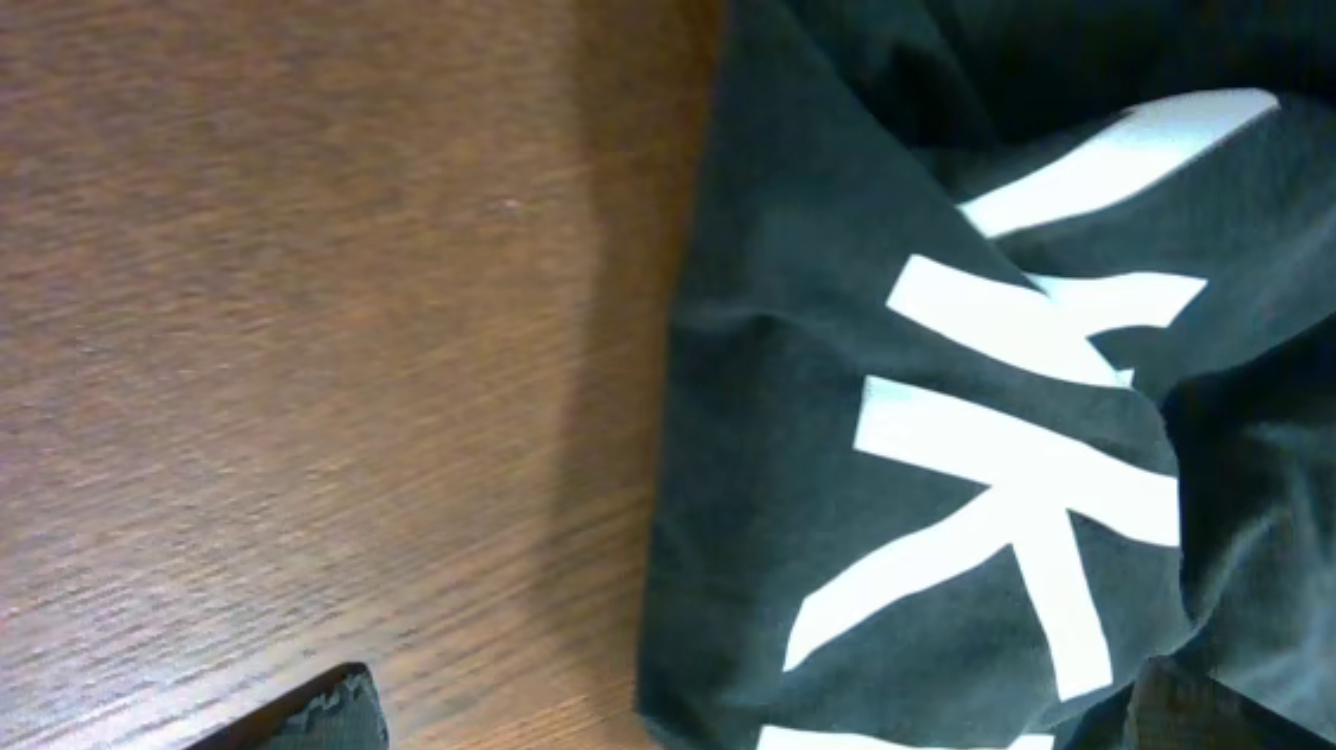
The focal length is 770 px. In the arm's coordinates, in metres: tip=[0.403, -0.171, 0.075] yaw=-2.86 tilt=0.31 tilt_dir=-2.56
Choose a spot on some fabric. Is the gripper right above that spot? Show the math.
Fabric: at (978, 426)
Where the gripper would land: (655, 472)
Gap right in the image ≈ 0.064 m
Gap up in the image ≈ 0.011 m
Image right, in the arm's axes = (cos(yaw), sin(yaw)) = (cos(-2.86), sin(-2.86)) = (-0.961, -0.278)
Image up, in the arm's axes = (-sin(yaw), cos(yaw)) = (0.278, -0.961)
Move = gap right * image right + gap up * image up = 0.064 * (-0.961, -0.278) + 0.011 * (0.278, -0.961) = (-0.058, -0.028) m
Target = tip + move = (0.403, -0.171) + (-0.058, -0.028) = (0.345, -0.199) m
Length of the move = sqrt((-0.058)^2 + (-0.028)^2) = 0.064 m
Lined up (within 0.02 m)? 0.064 >= 0.02, so no
